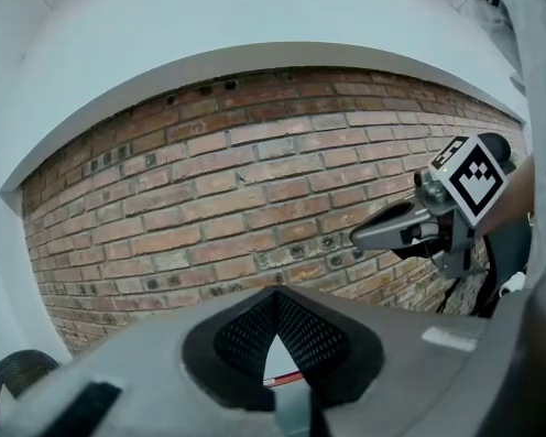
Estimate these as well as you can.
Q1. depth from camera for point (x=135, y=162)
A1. 385 millimeters.

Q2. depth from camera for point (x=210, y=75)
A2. 333 millimeters.

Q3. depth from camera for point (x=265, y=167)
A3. 428 millimeters.

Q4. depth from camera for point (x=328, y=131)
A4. 438 millimeters.

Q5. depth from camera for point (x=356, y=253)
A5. 472 millimeters.

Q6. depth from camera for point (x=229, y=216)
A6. 431 millimeters.

